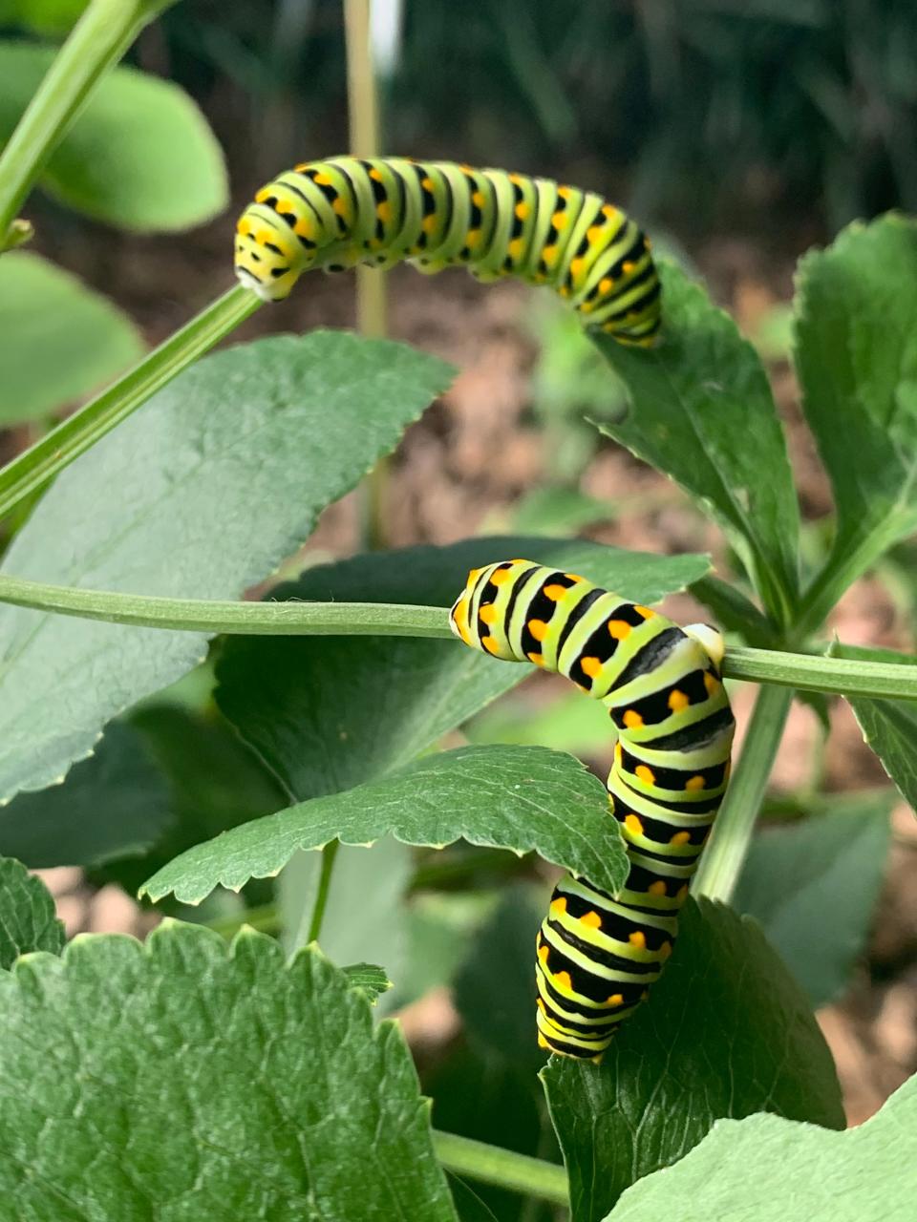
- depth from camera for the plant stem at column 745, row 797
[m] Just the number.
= 0.142
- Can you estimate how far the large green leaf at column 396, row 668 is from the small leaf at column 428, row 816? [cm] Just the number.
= 3.4
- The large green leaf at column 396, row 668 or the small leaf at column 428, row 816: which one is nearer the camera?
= small leaf
